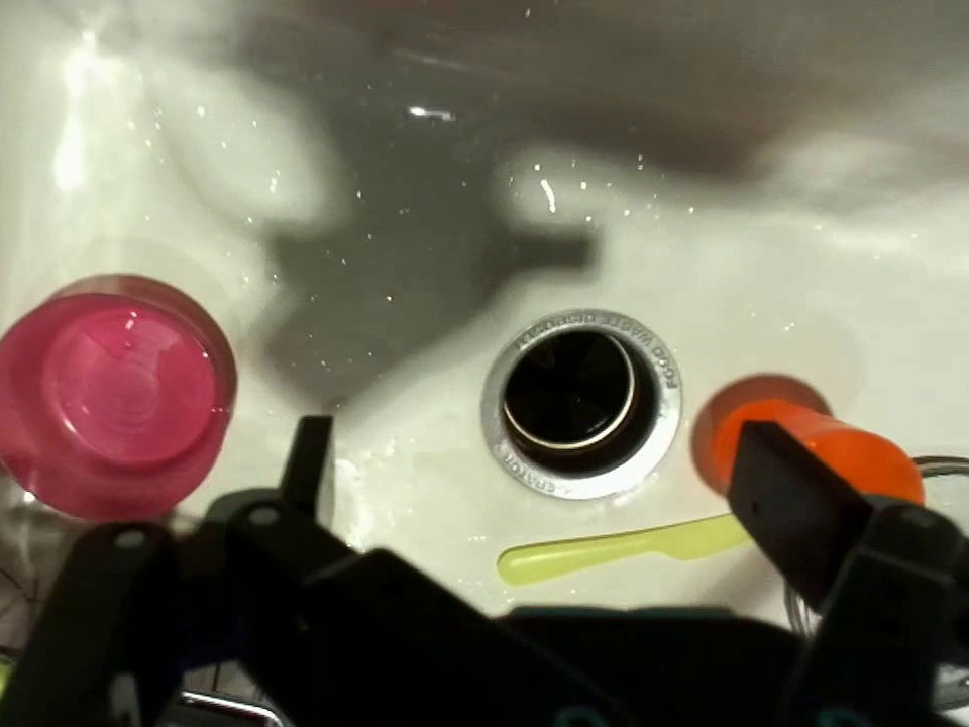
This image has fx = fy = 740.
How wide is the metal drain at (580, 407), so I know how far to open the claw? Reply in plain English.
The physical width of the metal drain at (580, 407) comes out to 0.113 metres.

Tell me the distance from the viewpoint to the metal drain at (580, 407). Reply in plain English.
The z-distance from the camera to the metal drain at (580, 407) is 0.434 metres.

